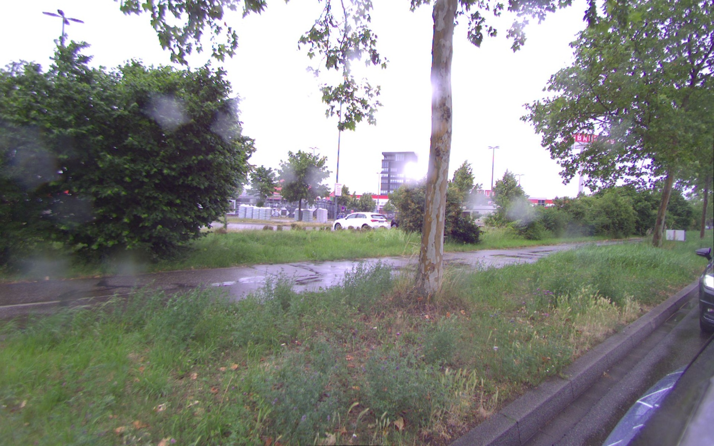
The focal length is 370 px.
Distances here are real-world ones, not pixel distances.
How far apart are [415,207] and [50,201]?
1391cm

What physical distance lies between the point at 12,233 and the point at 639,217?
3949 centimetres

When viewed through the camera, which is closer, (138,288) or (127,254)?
(138,288)

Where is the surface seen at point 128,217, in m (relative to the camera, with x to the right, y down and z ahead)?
(-4.85, -0.02, 8.00)

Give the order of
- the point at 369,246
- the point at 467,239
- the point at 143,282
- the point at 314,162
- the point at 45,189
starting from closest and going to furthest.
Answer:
the point at 143,282 → the point at 45,189 → the point at 369,246 → the point at 467,239 → the point at 314,162

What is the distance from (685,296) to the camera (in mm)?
6828

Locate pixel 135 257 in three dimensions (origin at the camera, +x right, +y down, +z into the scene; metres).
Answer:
(-4.92, 0.86, 8.38)

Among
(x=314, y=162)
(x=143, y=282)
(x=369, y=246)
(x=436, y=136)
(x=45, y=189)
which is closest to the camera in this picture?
(x=436, y=136)

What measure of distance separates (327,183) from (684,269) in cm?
3121

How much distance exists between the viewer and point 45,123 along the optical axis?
7.16 meters

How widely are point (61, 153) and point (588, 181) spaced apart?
18.0m

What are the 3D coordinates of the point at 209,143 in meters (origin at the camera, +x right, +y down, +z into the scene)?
(-3.26, -1.66, 8.45)

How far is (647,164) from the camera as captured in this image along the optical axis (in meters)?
16.9

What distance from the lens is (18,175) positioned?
7204 mm

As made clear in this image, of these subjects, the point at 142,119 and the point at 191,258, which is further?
the point at 191,258

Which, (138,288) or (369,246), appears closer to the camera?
(138,288)

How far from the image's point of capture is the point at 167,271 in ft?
27.1

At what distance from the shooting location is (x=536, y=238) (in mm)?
22877

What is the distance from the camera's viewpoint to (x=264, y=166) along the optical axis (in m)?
57.5

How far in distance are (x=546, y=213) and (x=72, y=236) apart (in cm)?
2669

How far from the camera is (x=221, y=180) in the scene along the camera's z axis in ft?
32.9

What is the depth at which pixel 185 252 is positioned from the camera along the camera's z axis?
10034mm

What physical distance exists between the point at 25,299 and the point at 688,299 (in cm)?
1136
